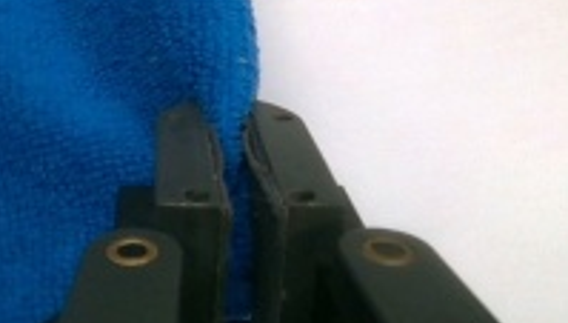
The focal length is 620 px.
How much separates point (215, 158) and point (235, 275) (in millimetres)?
18

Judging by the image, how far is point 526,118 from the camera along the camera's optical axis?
17.2 cm

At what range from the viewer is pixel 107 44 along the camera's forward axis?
0.427ft

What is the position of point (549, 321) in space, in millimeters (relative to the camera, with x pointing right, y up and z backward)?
(56, -34, -150)

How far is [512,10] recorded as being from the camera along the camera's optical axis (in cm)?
18.6

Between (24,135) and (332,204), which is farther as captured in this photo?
(24,135)

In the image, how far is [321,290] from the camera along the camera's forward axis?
0.080m

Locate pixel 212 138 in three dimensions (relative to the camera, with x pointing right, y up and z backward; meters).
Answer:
(-0.011, 0.003, -0.094)

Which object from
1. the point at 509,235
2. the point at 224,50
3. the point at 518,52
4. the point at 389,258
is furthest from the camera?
the point at 518,52

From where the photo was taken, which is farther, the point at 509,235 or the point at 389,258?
the point at 509,235

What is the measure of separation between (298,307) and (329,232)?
0.40 inches

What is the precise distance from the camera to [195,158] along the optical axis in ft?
0.285

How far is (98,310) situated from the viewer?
0.060 meters

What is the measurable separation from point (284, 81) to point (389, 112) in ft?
0.090

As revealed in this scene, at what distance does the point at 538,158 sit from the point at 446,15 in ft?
0.147

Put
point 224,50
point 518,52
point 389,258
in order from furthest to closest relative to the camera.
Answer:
point 518,52
point 224,50
point 389,258

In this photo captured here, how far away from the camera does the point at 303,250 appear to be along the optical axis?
7.9cm

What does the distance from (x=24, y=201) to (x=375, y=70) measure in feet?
0.315

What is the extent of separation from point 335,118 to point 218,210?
3.38 inches

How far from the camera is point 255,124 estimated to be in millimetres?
98

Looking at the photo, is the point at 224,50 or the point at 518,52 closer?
the point at 224,50

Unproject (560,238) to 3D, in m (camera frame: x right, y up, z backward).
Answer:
(0.062, -0.017, -0.159)

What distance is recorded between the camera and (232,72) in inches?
4.23
